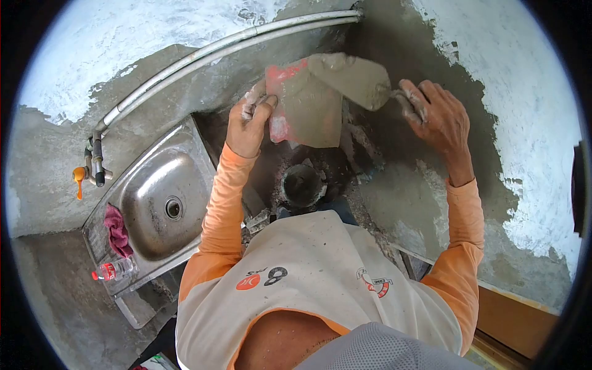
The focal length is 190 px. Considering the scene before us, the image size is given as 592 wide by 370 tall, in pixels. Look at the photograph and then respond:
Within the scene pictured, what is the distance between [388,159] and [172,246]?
1071 mm

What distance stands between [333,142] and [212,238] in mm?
304

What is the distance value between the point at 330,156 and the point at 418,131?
47.77 inches

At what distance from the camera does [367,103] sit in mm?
281

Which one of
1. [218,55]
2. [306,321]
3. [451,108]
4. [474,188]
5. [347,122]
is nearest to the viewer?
[306,321]

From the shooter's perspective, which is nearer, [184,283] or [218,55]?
[184,283]

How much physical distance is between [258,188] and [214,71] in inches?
40.24

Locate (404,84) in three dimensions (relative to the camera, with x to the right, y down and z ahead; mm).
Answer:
(169, -165, 232)

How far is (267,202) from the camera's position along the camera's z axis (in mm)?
1457

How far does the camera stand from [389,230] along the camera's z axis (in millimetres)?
1214

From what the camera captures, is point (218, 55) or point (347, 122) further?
point (347, 122)

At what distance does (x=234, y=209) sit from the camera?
1.170 feet

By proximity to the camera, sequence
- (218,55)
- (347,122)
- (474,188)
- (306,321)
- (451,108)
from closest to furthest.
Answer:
(306,321)
(451,108)
(474,188)
(218,55)
(347,122)

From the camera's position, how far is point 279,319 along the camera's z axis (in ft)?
0.604

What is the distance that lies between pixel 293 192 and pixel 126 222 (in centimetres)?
108.6

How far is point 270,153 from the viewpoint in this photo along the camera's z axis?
1.384 metres

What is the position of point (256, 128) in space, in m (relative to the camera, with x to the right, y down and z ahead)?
(-0.063, -0.093, 0.275)

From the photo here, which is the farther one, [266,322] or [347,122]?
[347,122]

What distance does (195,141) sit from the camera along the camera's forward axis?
575mm

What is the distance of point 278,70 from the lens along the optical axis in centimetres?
25.3

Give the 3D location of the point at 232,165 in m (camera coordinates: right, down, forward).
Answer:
(-0.110, -0.040, 0.308)

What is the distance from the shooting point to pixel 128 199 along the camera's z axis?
1.929 feet

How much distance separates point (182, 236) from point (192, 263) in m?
0.458
